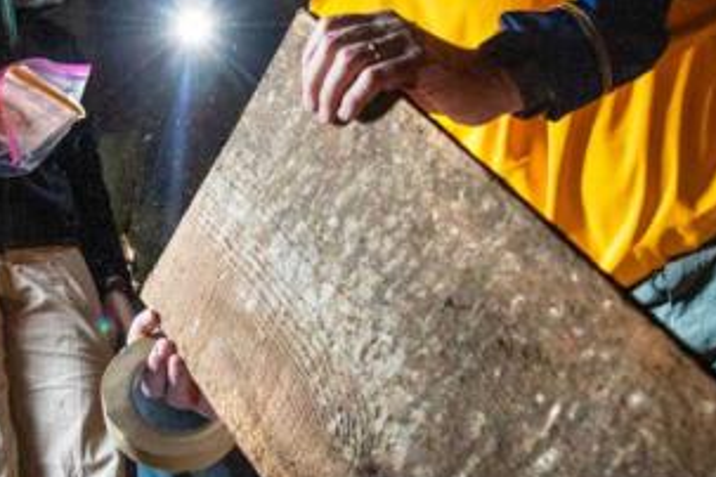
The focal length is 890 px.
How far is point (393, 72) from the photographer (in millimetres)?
1240

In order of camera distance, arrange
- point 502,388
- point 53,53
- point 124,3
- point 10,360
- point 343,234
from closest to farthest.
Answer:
1. point 502,388
2. point 343,234
3. point 10,360
4. point 53,53
5. point 124,3

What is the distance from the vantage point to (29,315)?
2730 millimetres

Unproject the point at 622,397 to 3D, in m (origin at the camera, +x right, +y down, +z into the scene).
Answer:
(0.28, 0.17, 0.99)

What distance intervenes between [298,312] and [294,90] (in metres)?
0.37

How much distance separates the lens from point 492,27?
171 centimetres

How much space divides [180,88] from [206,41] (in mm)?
321

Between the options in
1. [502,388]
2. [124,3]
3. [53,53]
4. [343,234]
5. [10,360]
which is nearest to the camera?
[502,388]

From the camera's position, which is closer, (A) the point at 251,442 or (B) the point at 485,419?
(B) the point at 485,419

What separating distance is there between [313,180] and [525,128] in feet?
1.66

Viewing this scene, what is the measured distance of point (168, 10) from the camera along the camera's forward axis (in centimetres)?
499

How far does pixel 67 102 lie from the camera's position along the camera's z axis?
276 centimetres

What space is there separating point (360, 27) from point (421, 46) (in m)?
0.09

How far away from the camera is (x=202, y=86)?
4944 mm

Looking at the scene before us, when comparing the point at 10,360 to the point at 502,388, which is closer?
the point at 502,388

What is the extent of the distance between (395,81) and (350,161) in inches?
6.6

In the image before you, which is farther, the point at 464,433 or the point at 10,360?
the point at 10,360

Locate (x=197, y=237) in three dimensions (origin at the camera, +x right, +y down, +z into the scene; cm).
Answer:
(-31, 0, 172)

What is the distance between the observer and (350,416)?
1273 mm

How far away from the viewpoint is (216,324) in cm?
160

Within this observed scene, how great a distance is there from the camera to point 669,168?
1.53 metres

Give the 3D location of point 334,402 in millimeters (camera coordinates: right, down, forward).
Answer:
(-36, 233, 1303)

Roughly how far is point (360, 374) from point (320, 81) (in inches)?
16.7
